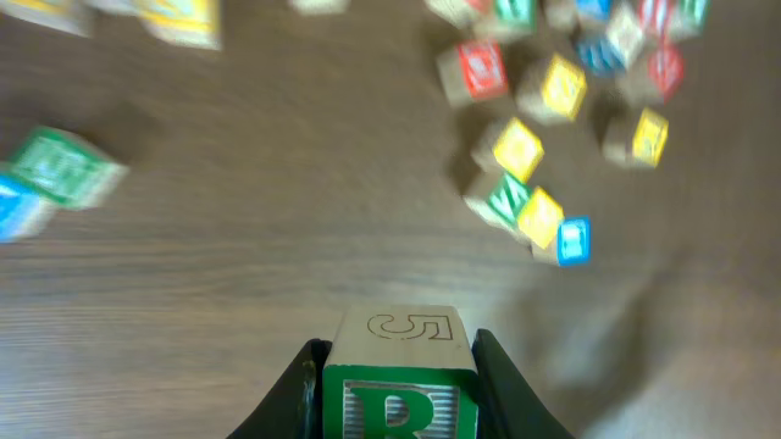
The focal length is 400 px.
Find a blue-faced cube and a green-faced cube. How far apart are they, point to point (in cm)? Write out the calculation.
Blue-faced cube: pixel (568, 250), depth ≈ 29.9 cm
Green-faced cube: pixel (399, 372), depth ≈ 7.2 cm
Difference in the image plane ≈ 13.3 cm
Depth difference = 29.9 − 7.2 = 22.7 cm
Total distance = √(difference in the image plane² + depth difference²) = √(13.3² + 22.7²) = 26.3 cm
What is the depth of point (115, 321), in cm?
23.6
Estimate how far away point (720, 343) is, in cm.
41.3
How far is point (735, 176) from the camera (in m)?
0.394
